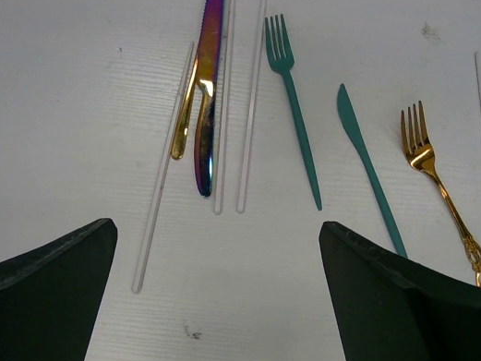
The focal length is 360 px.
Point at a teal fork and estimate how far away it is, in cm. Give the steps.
Location: (281, 56)
Edge pixels: (270, 17), (316, 206)
Apparent size = sqrt((316 - 270)^2 + (206 - 17)^2) = 195 px
Real size ≈ 17.6 cm
Depth = focal length * real size / apparent size = 360 * 17.6 / 195 = 32.5 cm
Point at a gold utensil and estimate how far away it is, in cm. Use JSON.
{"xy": [180, 137], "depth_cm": 32.4}
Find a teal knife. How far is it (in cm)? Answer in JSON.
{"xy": [346, 112], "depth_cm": 33.0}
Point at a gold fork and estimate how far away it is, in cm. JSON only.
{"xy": [417, 149], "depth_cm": 33.1}
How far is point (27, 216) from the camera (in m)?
0.319
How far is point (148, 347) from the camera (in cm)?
32.3
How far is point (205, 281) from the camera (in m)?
0.325
